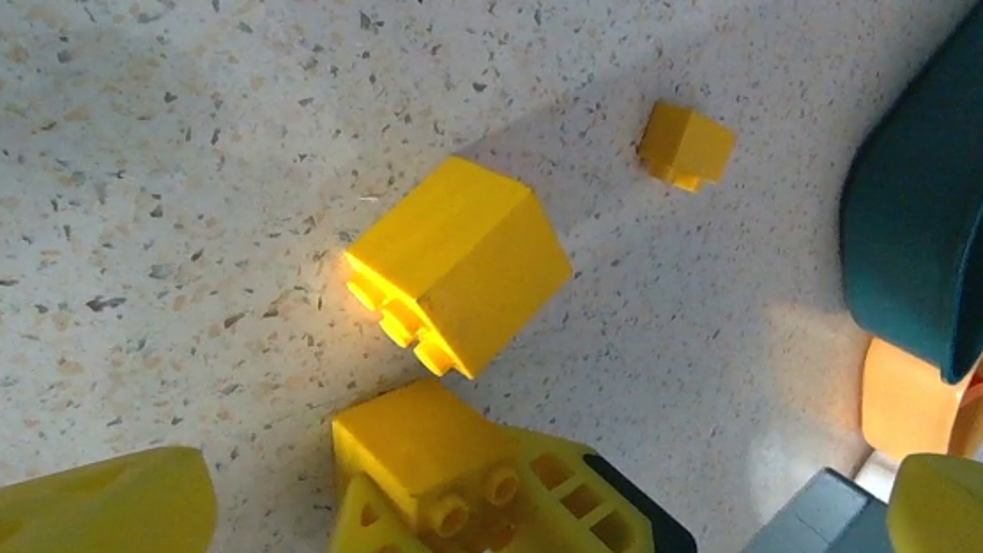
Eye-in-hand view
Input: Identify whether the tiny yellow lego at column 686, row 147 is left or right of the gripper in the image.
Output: right
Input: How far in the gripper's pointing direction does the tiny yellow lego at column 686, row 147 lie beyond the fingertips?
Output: 14.6 centimeters
